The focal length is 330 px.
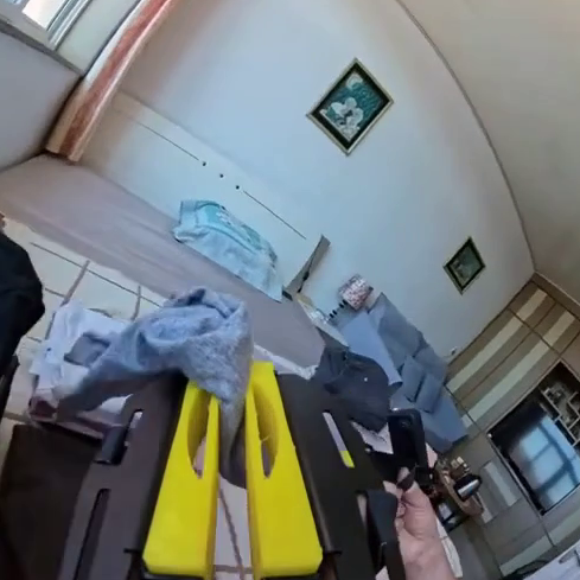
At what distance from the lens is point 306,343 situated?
6.582 ft

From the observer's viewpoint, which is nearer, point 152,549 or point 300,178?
point 152,549

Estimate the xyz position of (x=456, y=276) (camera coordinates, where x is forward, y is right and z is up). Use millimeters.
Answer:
(4030, 2082, 238)

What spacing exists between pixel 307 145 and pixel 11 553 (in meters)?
2.88

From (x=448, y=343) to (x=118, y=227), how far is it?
4.59 m

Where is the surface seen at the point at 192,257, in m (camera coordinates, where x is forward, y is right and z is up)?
(1.835, -0.537, 0.191)

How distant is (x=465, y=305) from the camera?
14.362 ft

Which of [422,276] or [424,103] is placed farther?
[422,276]

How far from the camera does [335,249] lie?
3205 millimetres

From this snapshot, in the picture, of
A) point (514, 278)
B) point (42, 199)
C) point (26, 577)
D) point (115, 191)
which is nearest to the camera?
point (26, 577)

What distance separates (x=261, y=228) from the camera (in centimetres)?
274.6

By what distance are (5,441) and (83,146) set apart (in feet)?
6.06

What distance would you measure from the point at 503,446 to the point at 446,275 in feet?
8.14

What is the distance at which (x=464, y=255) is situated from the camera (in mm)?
3907

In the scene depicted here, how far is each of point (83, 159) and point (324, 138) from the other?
71.38 inches

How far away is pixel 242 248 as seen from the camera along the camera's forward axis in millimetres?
2261

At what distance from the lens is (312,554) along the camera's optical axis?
0.182ft

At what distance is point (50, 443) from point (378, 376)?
4.414 feet

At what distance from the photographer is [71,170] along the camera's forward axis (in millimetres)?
1678

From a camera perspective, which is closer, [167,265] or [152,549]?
[152,549]

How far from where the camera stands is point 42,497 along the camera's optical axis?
0.27 metres

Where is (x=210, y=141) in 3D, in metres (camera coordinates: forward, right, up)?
(2.348, -0.535, 1.115)

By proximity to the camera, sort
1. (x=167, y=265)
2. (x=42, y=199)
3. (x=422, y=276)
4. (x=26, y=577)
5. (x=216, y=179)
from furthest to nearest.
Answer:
(x=422, y=276) → (x=216, y=179) → (x=167, y=265) → (x=42, y=199) → (x=26, y=577)
